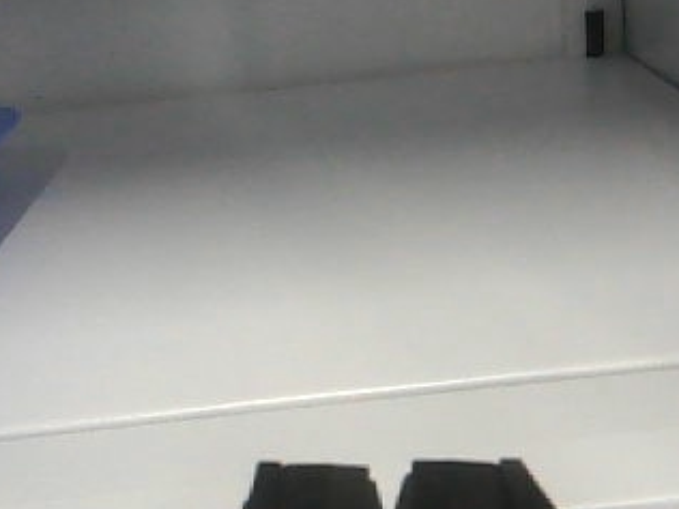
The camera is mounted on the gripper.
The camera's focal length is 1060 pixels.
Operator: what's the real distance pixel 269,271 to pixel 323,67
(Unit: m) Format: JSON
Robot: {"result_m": 0.241}
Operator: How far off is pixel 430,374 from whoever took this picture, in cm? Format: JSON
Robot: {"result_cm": 25.5}
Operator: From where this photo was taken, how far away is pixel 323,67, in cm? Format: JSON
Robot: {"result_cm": 55.0}
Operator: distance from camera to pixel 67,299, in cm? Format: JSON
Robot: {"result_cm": 32.9}
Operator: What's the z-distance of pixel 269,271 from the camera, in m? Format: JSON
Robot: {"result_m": 0.331}
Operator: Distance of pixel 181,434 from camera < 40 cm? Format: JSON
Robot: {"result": true}
